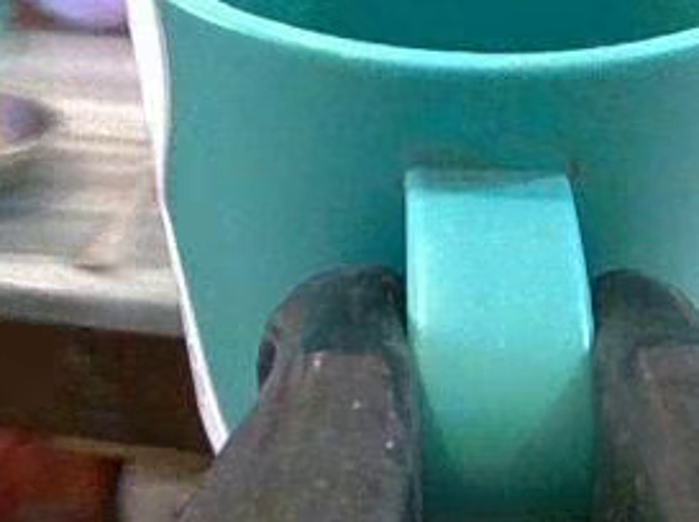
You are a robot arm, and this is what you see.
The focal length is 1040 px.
From the camera's point of view, which is nearer: the point at 697,346 or the point at 98,195? Tell me briefly.

Going with the point at 697,346.

From the camera's point of view, which is nearer: the point at 669,351 or the point at 24,292? Tell me briefly.

Going with the point at 669,351.

From the camera's point of view, which is nearer: the point at 190,223 or the mug at 482,83? Tell me briefly.

Going with the mug at 482,83.

how far apart the mug at 482,83 and the point at 190,223
A rough figure will do. Tell me briefly.

Just about 46mm.

I'm checking: the point at 643,70 further than 100mm from the camera? (yes/no)

no

